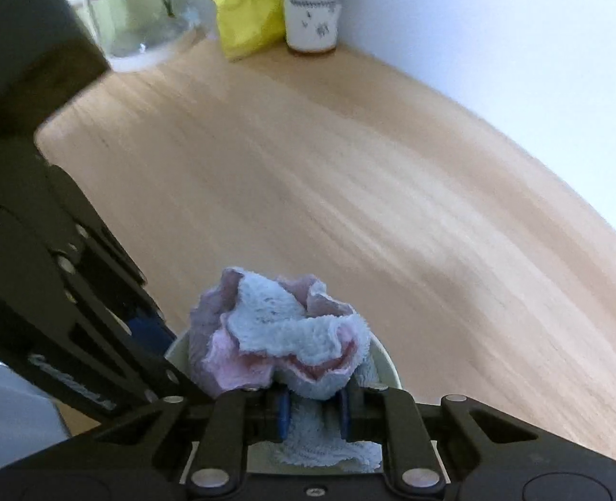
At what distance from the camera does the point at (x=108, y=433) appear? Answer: approx. 6.4 cm
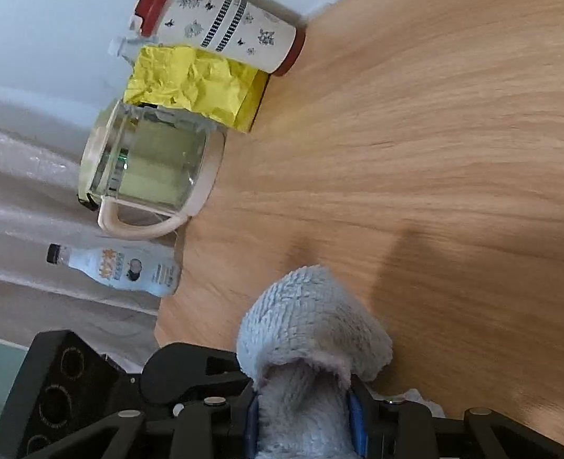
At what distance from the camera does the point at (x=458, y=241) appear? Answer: approx. 20.2 cm
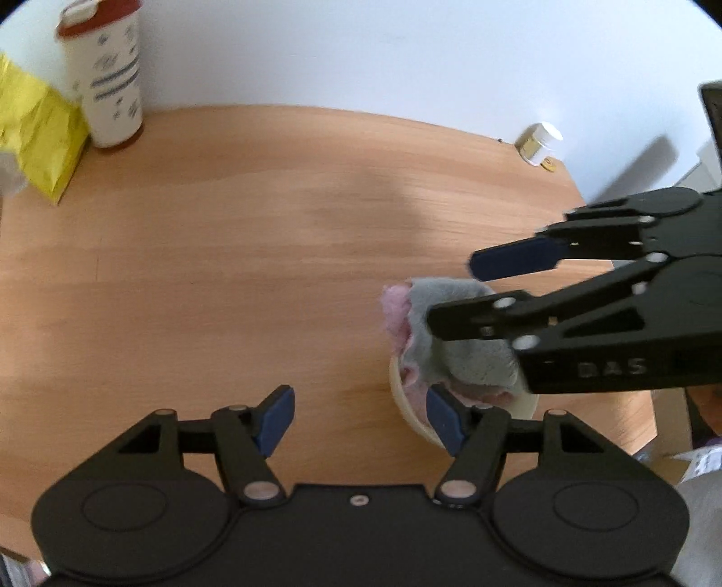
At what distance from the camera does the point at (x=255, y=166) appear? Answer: approx. 31.8 cm
